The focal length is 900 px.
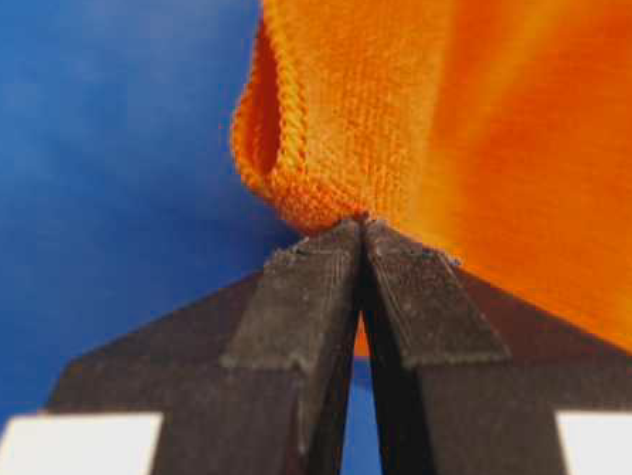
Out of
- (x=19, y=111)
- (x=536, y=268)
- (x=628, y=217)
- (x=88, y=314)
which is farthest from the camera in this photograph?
(x=19, y=111)

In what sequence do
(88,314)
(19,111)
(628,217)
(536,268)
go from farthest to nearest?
(19,111), (628,217), (536,268), (88,314)

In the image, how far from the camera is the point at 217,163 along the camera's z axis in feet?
0.81

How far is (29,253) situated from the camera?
0.24 meters

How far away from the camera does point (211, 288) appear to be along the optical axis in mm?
231

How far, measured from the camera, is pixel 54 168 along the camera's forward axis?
246 mm

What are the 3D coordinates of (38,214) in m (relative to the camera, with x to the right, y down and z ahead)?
(-0.074, -0.006, 0.241)

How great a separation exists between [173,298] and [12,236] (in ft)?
0.35

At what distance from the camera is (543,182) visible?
0.23 meters

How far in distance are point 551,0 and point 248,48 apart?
0.09 meters

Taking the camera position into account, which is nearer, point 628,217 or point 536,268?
point 536,268

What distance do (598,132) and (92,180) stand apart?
5.31 inches

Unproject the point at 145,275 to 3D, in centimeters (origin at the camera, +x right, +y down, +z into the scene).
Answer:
(-2.5, 0.6, 13.5)

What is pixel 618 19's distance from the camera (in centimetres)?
24.4

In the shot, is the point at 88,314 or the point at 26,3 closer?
the point at 88,314

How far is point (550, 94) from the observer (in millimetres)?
235

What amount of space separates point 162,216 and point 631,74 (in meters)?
0.13

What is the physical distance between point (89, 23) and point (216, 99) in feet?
0.15

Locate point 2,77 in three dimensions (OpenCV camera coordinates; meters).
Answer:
(-0.089, -0.046, 0.257)

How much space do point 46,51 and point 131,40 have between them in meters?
0.02

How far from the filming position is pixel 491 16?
0.749 ft

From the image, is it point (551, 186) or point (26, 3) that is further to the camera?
point (26, 3)

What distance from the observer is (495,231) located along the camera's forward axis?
225 mm
